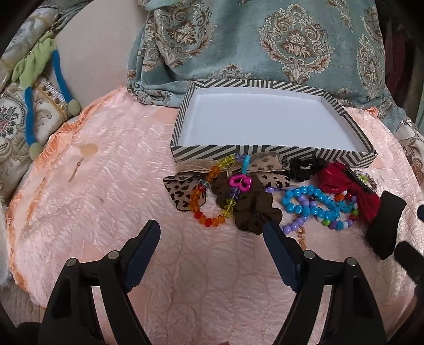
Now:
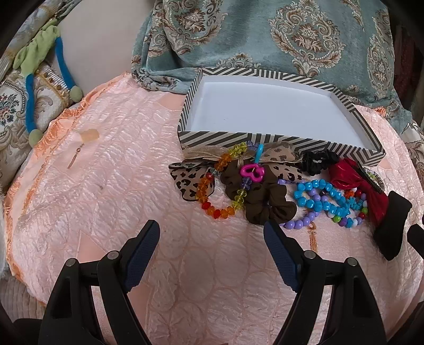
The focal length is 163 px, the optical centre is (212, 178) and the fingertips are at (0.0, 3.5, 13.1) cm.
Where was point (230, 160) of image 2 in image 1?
[219, 172]
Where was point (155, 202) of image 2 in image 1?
[152, 212]
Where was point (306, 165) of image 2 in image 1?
[293, 173]
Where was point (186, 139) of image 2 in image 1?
[179, 154]
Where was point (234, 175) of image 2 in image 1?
[223, 185]
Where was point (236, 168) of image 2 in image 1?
[226, 179]
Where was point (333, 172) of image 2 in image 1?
[322, 177]
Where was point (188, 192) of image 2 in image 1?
[181, 203]
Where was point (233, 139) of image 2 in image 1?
[223, 152]
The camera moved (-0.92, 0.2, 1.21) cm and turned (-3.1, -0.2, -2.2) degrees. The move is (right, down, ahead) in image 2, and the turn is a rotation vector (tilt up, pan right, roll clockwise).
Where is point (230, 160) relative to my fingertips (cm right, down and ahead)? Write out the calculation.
Same point in image 1: (219, 172)
Lens distortion: small
Without the rotation = (219, 172) rotated by (3.1, 0.2, 2.2) degrees = (220, 163)
Shift in x = 220 - 230 = -10 px
Pixels from centre = 220 - 212 = 8 px
Depth = (focal length * move right - pixels from centre * move ahead) / shift = (163 * (-0.92) - 8 * 1.21) / (-10) = (-149.96 - 9.68) / (-10) = -159.64 / (-10) = 16.0 cm
Right of the camera = (x - centre x) * depth / focal length = (230 - 212) * 16.0 / 163 = 1.8 cm
Down from the camera = (y - centre y) * depth / focal length = (160 - 178) * 16.0 / 163 = -1.8 cm
From the fingertips = (right, down, depth) - fingertips = (1.8, -1.8, 16.0) - (0.0, 3.5, 13.1) = (1.8, -5.3, 2.9) cm
Would closing now pinch that exact spot? no
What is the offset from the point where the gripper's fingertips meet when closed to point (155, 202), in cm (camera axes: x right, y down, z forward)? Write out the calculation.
Same point in image 1: (152, 212)
Lens distortion: small
Without the rotation = (152, 212) rotated by (3.1, 0.2, 2.2) degrees = (152, 201)
Shift in x = 152 - 155 = -3 px, too small to triangulate
Depth by eye ≈ 15.6 cm
Right of the camera ≈ -5.7 cm
Down from the camera ≈ 2.4 cm
From the fingertips = (right, down, depth) - fingertips = (-5.7, 2.4, 15.6) - (0.0, 3.5, 13.1) = (-5.7, -1.1, 2.5) cm
Would closing now pinch that exact spot? no
